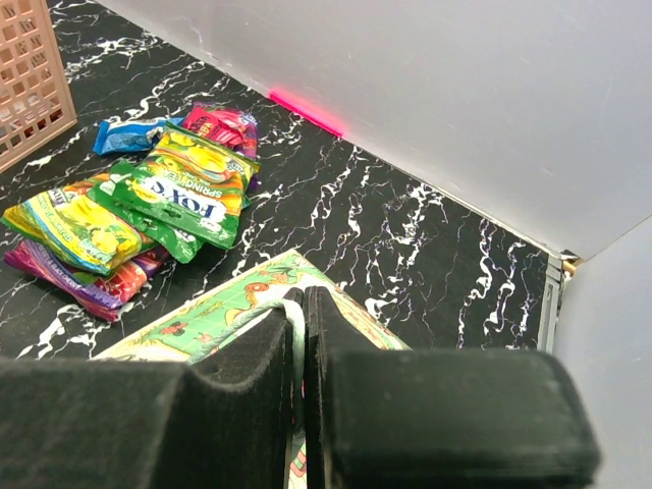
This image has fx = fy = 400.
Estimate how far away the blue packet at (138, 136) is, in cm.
54.2
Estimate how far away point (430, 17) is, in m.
0.569
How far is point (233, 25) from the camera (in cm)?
70.1
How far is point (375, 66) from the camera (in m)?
0.645
